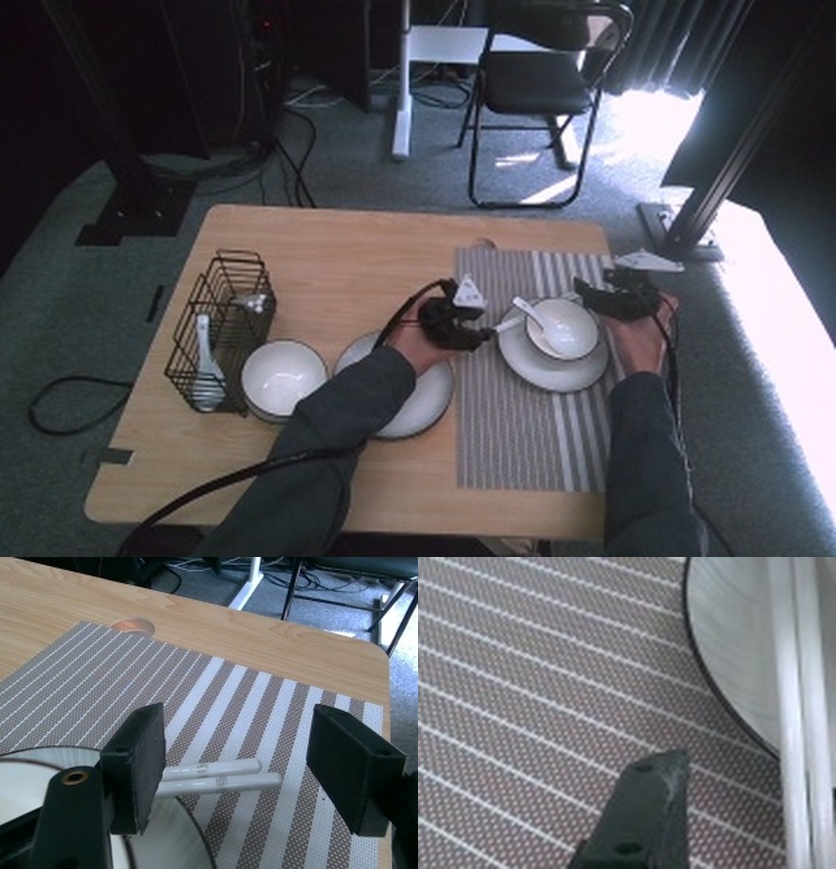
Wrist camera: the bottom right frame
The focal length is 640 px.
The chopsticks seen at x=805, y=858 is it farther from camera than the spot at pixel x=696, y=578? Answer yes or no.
No

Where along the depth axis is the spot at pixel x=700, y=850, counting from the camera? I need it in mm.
163

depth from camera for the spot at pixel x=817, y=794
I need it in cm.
12.5

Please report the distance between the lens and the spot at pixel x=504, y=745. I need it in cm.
19.9

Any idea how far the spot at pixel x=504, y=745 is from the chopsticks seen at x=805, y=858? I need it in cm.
11.6

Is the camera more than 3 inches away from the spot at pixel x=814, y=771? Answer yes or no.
Yes

